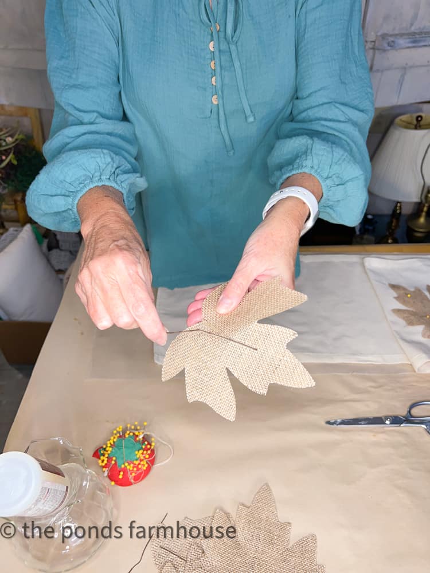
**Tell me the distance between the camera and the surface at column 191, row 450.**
0.950 m

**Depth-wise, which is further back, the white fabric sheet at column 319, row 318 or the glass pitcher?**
the white fabric sheet

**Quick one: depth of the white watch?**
0.921 m

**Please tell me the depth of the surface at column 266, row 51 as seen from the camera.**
0.992 m

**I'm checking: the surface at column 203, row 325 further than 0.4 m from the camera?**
yes

